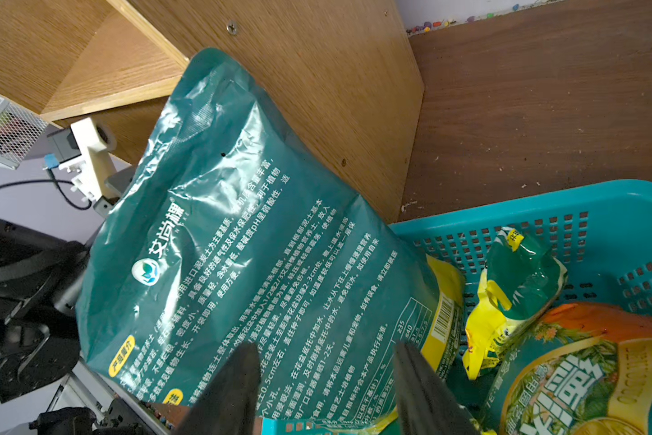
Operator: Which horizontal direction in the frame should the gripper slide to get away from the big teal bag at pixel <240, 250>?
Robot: right
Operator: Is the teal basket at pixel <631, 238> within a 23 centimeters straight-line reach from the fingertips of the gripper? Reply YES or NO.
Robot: NO
